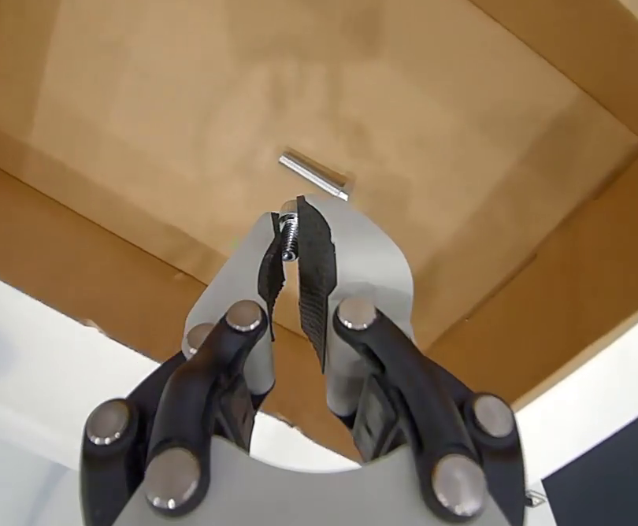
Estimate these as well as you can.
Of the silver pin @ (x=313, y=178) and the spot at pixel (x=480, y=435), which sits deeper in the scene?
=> The silver pin @ (x=313, y=178).
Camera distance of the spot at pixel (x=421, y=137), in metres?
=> 0.175 m.
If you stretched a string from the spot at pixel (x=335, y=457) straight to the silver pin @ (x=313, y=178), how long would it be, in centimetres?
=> 25.3 cm.
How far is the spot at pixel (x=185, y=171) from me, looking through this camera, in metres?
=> 0.200 m.
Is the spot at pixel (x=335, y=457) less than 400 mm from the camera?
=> Yep.
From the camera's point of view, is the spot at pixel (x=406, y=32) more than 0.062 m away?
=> Yep.
